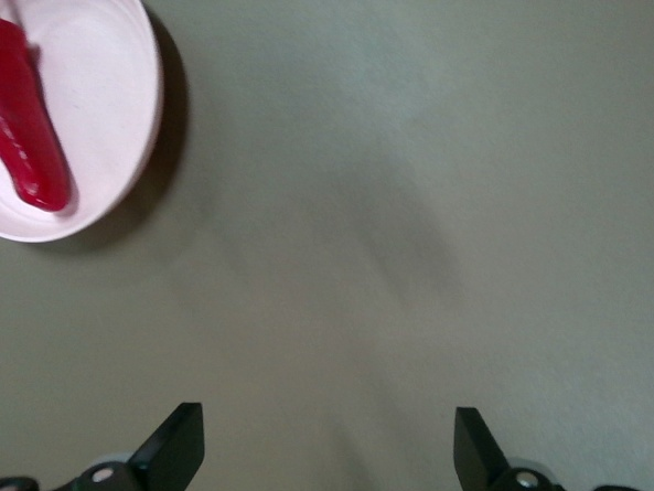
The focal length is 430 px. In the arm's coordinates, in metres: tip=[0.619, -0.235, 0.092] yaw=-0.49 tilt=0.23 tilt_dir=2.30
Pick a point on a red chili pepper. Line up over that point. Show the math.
Red chili pepper: pixel (30, 128)
Going straight down, the gripper lands at: (374, 370)
Offset right in the image ≈ -0.225 m
Offset up in the image ≈ 0.158 m
Image right, in the arm's axes = (cos(yaw), sin(yaw)) = (cos(-0.49), sin(-0.49)) = (0.882, -0.471)
Image up, in the arm's axes = (-sin(yaw), cos(yaw)) = (0.471, 0.882)
Move = offset right × image right + offset up × image up = -0.225 × (0.882, -0.471) + 0.158 × (0.471, 0.882) = (-0.124, 0.245) m
New position = tip + move = (0.619, -0.235) + (-0.124, 0.245) = (0.495, 0.010) m
Length of the move = √((-0.124)² + 0.245²) = 0.275 m
Lined up before the move (within 0.02 m)? 0.275 ≥ 0.02, so no
